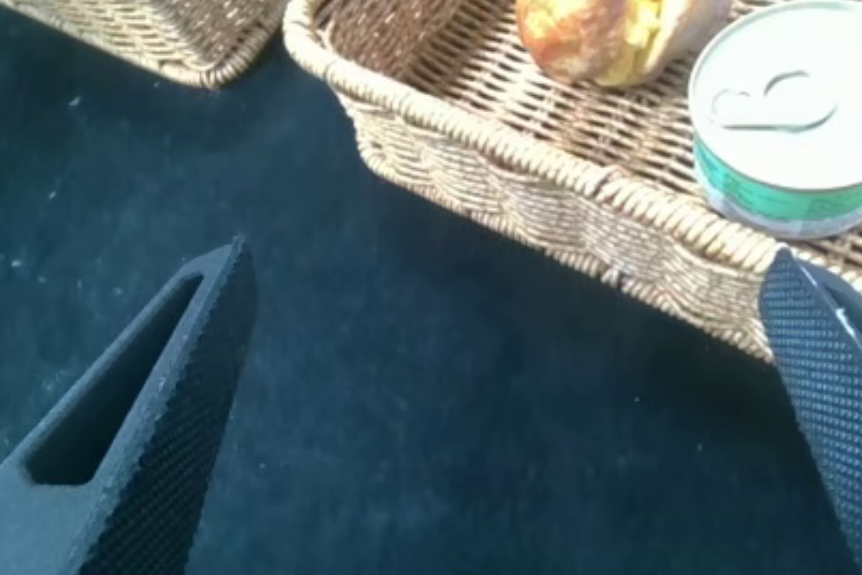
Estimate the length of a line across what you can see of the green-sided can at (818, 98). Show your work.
True span ≈ 7.0 cm
Opposite edges: (818, 1), (818, 237)
Span in pixels = 237 - 1 = 236 px
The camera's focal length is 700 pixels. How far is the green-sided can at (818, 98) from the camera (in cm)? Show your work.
Distance from the camera = focal length · true span / span in pixels = 700 · 7.0 / 236 = 20.8 cm
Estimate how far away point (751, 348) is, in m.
0.215
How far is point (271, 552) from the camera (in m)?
0.235
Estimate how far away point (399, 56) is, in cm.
28.3
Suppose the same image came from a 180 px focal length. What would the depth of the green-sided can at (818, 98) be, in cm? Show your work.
Distance from the camera = focal length · true span / span in pixels = 180 · 7.0 / 236 = 5.3 cm
